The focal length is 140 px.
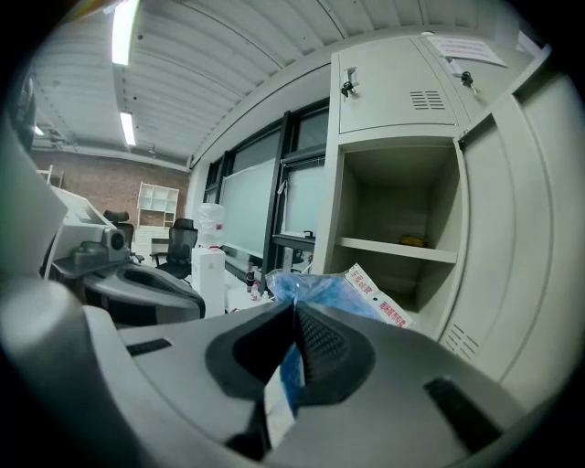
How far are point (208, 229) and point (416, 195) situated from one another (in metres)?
1.57

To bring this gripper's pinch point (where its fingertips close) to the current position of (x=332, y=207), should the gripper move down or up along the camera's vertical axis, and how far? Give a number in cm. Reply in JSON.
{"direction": "up", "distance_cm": 11.1}

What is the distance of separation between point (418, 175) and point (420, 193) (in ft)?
0.58

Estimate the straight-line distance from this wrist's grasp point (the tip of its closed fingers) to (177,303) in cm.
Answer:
8.7

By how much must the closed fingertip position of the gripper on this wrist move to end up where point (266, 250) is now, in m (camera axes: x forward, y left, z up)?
(1.359, 0.307, -0.127)

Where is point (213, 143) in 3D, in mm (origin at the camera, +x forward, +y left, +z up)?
(2202, 1615, 1779)

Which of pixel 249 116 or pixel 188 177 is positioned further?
pixel 188 177

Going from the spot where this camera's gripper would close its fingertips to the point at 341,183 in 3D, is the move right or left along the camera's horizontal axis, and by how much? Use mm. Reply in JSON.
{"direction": "right", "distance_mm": 111}

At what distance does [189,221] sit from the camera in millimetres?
1832

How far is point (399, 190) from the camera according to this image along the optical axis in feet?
1.66

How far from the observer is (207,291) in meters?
1.21

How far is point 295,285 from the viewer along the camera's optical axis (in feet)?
0.41

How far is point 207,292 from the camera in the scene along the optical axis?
1205 millimetres

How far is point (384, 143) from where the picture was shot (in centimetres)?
22.7

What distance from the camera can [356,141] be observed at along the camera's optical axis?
0.830 feet

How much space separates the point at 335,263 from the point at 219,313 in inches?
61.99

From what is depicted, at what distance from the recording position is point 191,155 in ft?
9.98

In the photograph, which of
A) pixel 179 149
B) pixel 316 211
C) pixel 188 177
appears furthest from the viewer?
pixel 188 177

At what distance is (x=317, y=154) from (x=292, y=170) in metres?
0.34

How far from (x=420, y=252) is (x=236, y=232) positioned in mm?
2124

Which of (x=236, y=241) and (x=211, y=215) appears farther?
(x=236, y=241)

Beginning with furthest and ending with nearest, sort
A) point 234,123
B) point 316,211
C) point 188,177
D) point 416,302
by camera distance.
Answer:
point 188,177 → point 234,123 → point 316,211 → point 416,302

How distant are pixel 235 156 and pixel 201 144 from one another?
1226mm

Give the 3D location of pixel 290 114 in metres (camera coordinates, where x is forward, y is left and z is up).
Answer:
(1.398, 0.067, 1.481)

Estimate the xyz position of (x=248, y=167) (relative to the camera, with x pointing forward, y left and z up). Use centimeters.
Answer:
(199.8, 74.8, 105.2)

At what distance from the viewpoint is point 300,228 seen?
1291 millimetres

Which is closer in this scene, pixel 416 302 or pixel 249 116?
pixel 416 302
